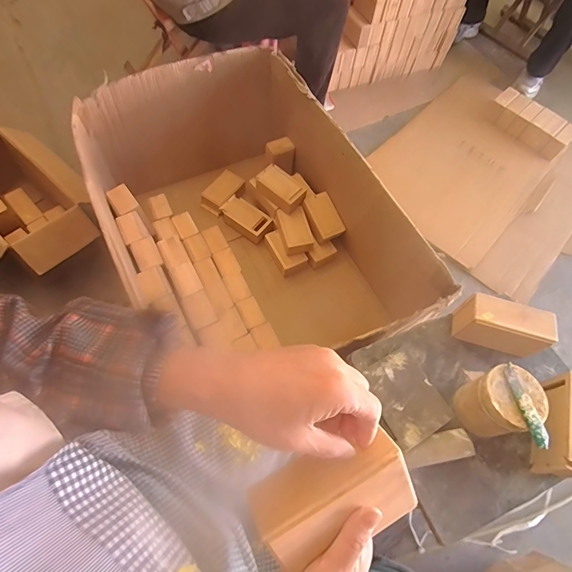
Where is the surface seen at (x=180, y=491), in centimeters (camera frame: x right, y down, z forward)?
(-10.9, 21.2, 39.1)

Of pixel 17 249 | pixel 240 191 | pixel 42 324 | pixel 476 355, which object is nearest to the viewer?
pixel 42 324

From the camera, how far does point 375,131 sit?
1.357 meters

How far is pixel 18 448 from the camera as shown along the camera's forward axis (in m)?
0.210

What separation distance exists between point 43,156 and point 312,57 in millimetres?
855

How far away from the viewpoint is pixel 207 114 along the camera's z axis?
1111 mm

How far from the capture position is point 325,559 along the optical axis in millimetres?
290

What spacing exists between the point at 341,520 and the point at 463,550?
0.675 metres

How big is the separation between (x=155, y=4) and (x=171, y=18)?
0.056 meters

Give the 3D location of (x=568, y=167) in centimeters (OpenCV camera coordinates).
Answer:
(100.5, -42.2, 134.7)

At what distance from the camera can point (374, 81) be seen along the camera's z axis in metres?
1.502

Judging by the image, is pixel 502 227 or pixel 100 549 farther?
pixel 502 227

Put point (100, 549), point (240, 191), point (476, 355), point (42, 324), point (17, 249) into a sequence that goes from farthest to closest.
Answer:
1. point (240, 191)
2. point (17, 249)
3. point (476, 355)
4. point (42, 324)
5. point (100, 549)

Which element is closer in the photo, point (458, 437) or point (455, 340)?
point (458, 437)

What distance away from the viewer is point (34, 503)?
0.652 ft

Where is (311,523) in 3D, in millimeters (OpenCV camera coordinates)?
(19, 179, 285)

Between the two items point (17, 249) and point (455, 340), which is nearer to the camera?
point (455, 340)

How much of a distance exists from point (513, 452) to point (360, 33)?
135.4 centimetres

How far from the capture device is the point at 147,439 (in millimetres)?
450

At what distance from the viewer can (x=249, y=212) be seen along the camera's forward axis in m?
1.123

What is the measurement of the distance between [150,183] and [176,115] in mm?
266

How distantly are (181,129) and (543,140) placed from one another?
1.231 meters

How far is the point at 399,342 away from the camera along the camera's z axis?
608 mm
